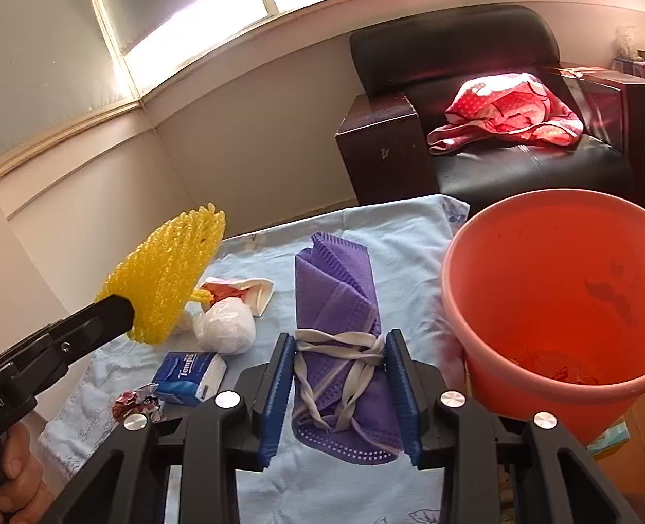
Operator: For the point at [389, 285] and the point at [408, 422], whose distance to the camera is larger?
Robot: The point at [389, 285]
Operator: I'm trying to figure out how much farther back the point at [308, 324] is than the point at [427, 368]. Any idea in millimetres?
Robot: 27 mm
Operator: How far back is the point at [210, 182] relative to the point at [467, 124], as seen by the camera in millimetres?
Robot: 725 mm
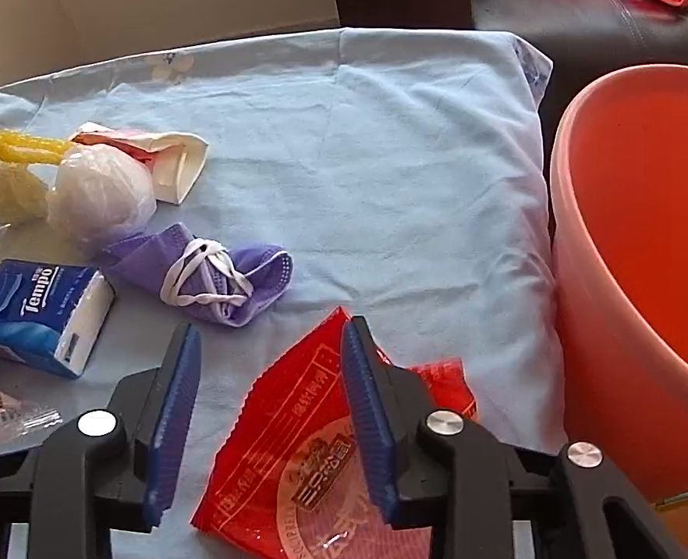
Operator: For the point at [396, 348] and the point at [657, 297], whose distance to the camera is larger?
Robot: The point at [657, 297]
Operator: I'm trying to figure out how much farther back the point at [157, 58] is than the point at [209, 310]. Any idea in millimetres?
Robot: 156 mm
